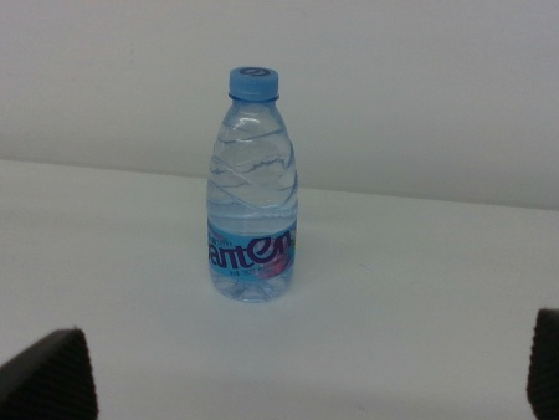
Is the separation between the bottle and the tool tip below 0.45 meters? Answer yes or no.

yes

